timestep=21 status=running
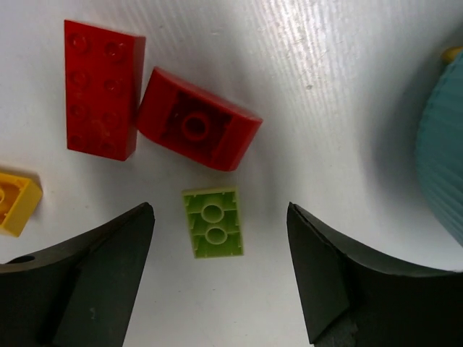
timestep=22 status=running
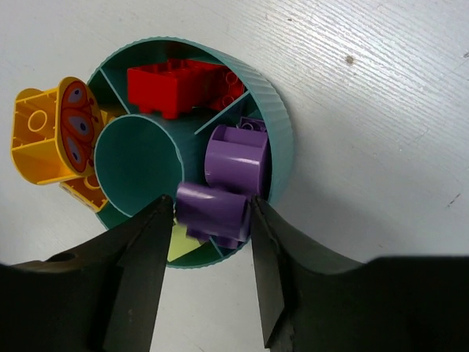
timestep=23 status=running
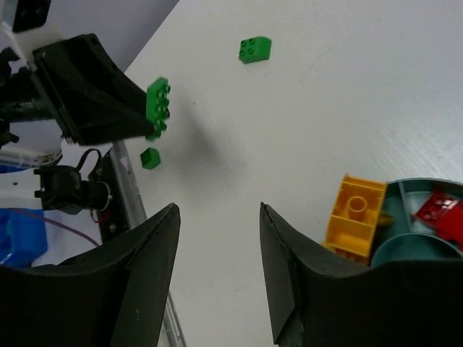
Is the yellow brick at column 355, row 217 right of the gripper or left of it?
right

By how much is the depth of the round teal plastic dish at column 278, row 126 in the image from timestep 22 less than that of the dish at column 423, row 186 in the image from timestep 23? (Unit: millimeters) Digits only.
59

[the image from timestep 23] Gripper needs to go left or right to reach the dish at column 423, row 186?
right

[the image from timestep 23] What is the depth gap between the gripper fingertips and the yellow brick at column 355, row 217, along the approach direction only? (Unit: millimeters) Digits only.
31

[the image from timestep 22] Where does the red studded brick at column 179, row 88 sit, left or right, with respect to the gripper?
left

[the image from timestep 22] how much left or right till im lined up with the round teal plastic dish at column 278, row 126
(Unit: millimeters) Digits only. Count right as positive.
+38

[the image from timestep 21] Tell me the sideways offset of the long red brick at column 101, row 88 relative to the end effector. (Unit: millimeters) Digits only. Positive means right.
-57

